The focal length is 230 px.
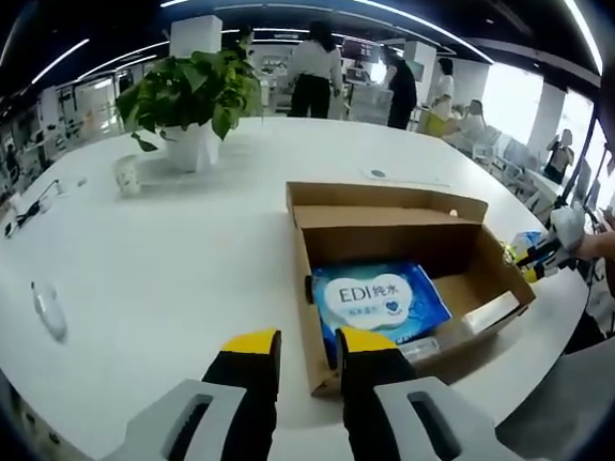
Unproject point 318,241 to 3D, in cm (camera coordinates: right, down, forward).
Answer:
(1.2, 1.2, 24.6)

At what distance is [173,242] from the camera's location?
0.318m

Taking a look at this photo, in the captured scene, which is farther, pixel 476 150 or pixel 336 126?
pixel 476 150

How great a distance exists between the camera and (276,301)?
0.264 m

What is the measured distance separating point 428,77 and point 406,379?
6.968m

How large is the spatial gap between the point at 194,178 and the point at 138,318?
14.13 inches

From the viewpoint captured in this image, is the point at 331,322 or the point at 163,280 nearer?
the point at 331,322

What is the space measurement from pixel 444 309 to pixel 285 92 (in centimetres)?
314.1

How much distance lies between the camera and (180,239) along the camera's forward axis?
0.326 metres

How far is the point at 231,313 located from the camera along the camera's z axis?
24.3 centimetres

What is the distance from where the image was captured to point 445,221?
0.279 meters

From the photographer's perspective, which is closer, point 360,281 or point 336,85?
point 360,281

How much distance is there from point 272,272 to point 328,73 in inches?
89.35

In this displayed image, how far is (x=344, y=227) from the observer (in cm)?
24.2

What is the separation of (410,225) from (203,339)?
277 millimetres

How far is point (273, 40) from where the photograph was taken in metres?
4.376

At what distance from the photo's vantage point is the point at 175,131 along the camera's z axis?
1.293 ft

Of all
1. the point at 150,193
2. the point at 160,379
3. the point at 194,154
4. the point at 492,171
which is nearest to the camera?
the point at 160,379

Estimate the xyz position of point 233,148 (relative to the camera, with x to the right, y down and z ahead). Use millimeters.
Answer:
(-224, -249, 627)

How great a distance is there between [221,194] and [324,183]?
210 mm

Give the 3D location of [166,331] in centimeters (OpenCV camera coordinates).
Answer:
(-16.7, 11.9, 20.9)

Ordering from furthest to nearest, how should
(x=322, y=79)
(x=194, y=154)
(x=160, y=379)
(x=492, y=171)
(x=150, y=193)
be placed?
(x=492, y=171) → (x=322, y=79) → (x=194, y=154) → (x=150, y=193) → (x=160, y=379)

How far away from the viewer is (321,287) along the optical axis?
252 millimetres
